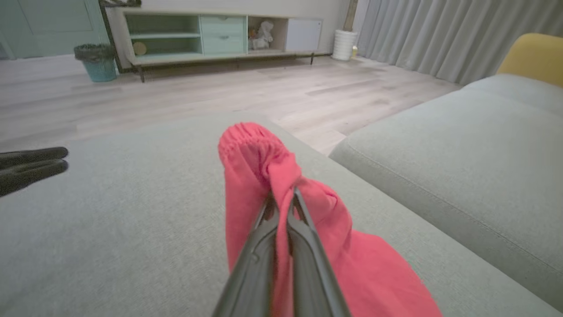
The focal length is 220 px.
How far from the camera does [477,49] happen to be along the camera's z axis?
2.510 metres

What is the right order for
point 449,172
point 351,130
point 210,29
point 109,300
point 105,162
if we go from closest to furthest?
point 109,300
point 105,162
point 449,172
point 351,130
point 210,29

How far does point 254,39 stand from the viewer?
228.8cm

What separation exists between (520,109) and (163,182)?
1272 mm

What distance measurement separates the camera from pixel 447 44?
2702 mm

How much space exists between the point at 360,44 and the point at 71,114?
388.1cm

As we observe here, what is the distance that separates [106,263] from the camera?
21.6 centimetres

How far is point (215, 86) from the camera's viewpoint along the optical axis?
1780 millimetres

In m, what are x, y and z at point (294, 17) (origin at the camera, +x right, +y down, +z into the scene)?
(0.134, -1.636, 2.202)

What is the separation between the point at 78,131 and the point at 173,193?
1232mm

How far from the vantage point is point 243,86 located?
1.838 meters

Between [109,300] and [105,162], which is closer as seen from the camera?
[109,300]

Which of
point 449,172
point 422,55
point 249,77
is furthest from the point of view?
point 422,55

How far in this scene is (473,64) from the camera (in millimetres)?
2589

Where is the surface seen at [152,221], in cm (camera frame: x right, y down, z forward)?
(-15.4, 5.4, 25.6)

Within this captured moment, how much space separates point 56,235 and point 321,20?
2.906 m

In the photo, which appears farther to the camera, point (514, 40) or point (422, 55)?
point (422, 55)

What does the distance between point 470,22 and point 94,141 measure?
3771mm

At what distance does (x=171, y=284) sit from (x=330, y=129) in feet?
4.144

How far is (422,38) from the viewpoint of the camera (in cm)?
289.2

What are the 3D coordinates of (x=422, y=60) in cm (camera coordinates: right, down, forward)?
(198.0, -162.4, 297.9)

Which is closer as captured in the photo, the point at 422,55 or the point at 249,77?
the point at 249,77

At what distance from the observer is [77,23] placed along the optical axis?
2.012 metres
